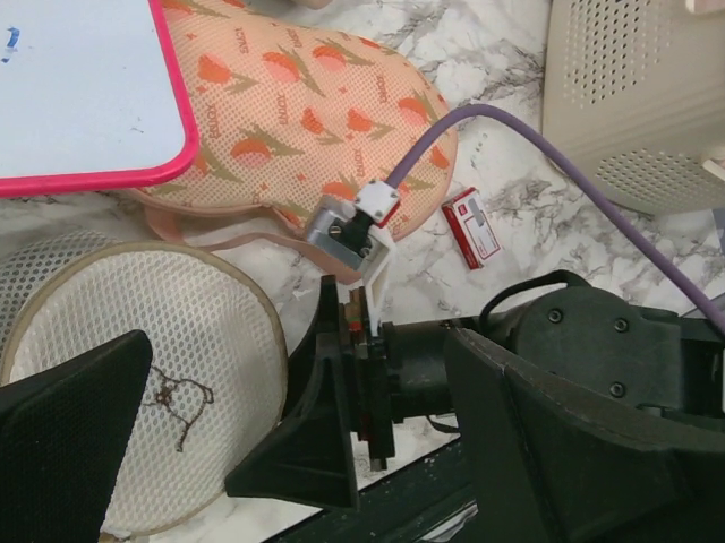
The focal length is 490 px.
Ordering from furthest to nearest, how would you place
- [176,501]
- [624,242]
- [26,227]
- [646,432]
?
[624,242] → [26,227] → [176,501] → [646,432]

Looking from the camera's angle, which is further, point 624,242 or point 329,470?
point 624,242

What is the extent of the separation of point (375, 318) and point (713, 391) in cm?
17.6

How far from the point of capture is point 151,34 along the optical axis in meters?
0.230

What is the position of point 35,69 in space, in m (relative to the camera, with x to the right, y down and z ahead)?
(-0.137, -0.085, 0.195)

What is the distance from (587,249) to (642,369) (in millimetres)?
401

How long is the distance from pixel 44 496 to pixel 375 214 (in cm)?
19.4

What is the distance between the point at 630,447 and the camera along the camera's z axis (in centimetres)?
6.5

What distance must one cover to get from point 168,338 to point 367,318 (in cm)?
11.1

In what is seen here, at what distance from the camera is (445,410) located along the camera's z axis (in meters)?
0.285

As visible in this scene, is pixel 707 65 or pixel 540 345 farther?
pixel 707 65

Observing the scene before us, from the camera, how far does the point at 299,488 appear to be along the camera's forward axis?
271 millimetres

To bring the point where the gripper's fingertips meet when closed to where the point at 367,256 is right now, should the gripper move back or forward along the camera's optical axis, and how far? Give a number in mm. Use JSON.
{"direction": "forward", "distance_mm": 113}

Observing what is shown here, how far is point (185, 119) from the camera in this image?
0.206 metres

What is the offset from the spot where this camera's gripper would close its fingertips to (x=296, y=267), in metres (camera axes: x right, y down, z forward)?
(-0.035, -0.024, 0.256)

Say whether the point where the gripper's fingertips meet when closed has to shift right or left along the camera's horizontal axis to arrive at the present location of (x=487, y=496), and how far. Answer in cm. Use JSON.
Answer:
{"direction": "right", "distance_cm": 4.9}

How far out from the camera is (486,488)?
0.381 ft

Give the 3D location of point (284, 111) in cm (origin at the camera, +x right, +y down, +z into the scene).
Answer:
(-5.7, -11.6, 35.5)

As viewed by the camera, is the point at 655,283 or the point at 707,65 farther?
the point at 655,283

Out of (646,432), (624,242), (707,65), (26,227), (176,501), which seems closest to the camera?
(646,432)

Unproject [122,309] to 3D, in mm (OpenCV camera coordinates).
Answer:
(-127, 20, 249)

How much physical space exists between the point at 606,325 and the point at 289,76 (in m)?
0.267

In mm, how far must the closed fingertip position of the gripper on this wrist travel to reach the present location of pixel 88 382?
61

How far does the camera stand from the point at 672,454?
58 mm

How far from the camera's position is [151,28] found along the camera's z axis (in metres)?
0.232

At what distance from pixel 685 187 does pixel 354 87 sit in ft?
1.197

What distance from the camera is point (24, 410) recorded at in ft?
0.262
